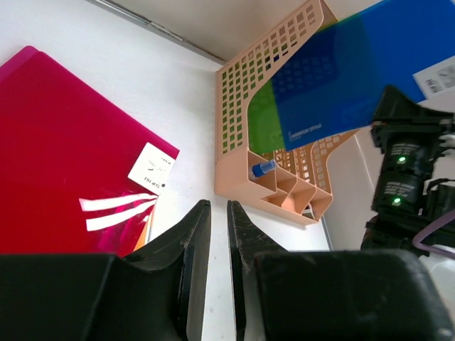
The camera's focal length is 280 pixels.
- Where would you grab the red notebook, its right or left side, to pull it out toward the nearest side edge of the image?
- left
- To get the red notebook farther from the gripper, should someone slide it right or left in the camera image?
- left
